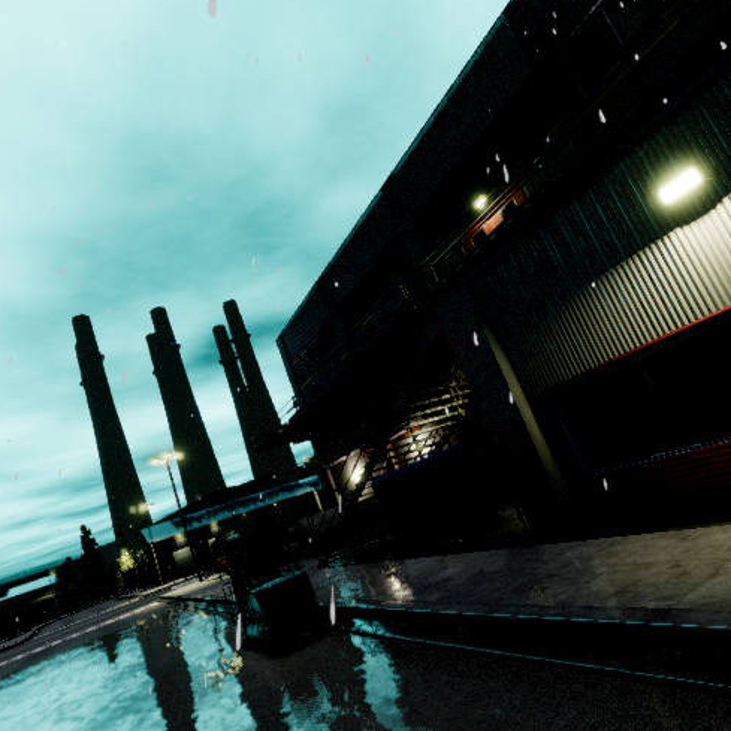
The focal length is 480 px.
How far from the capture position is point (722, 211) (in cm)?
629

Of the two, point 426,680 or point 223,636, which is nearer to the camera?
point 426,680

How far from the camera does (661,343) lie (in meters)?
7.02

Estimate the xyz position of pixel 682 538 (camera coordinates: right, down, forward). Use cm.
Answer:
(391, 220, 609)

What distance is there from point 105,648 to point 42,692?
5.47 m

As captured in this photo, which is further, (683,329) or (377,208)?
(377,208)

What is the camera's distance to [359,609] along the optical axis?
8153 millimetres

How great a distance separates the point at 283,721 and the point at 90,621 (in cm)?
4618

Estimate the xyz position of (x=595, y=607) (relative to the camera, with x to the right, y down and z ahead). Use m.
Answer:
(2.26, 2.42, 4.72)

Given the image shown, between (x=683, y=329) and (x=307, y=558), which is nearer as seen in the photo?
(x=683, y=329)

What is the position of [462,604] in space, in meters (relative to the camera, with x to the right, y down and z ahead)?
(1.29, 3.25, 6.27)

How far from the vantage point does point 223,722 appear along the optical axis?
18.3ft

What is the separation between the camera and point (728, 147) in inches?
243

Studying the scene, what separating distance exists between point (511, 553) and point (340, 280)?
2152 cm

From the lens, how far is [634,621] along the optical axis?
4.14 metres

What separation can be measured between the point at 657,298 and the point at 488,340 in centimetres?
281

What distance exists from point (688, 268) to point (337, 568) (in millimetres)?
12148

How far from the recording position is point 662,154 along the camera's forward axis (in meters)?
6.74

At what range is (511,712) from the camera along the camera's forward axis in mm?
3830

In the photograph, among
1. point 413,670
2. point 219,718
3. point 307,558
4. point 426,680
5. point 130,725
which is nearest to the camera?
point 426,680

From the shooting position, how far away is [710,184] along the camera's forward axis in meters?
6.36

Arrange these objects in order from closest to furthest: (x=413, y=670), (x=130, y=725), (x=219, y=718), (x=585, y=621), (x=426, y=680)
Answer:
(x=585, y=621)
(x=426, y=680)
(x=413, y=670)
(x=219, y=718)
(x=130, y=725)

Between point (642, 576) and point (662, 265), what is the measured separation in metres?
4.07
